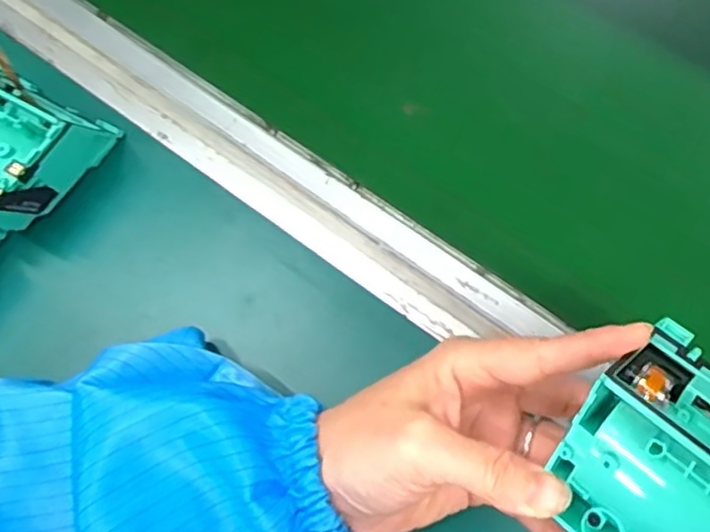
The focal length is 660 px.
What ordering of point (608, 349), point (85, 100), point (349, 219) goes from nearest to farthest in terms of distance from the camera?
point (608, 349) → point (349, 219) → point (85, 100)

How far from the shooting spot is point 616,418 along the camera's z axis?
21.4cm

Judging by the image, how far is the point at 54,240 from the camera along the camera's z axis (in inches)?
14.61

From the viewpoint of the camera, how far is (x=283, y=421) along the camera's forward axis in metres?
0.261

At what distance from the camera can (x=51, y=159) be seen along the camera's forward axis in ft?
1.116

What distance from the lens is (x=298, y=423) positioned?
260 millimetres

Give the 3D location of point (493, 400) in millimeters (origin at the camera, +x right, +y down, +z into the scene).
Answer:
(56, 52, 261)

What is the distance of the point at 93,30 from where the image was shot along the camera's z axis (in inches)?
15.94

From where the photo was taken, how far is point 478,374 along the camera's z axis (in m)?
0.244

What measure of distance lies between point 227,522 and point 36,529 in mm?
68

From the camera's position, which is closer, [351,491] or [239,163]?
[351,491]

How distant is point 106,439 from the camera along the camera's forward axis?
243 millimetres

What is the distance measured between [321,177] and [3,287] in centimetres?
16.7

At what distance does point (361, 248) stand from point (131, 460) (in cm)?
13.9

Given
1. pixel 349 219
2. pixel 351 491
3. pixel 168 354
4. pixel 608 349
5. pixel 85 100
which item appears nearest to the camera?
pixel 608 349

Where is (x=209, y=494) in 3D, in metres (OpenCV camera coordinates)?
(-0.046, 0.076, 0.246)

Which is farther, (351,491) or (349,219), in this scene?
(349,219)

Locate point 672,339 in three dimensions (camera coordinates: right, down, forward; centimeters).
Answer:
(11.3, 2.6, 22.2)

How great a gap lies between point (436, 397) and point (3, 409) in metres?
0.158

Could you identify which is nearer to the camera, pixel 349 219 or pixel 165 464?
pixel 165 464

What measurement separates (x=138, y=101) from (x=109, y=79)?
0.084ft

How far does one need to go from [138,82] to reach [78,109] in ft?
0.110

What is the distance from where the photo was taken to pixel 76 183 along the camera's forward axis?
365 mm
